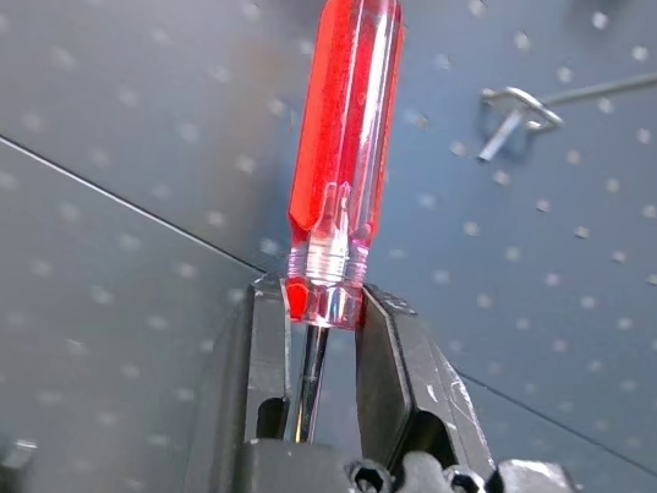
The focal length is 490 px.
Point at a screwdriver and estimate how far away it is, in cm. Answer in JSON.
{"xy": [346, 121], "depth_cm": 18.0}
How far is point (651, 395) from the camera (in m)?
0.234
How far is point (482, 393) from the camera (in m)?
0.224
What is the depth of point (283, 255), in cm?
19.8
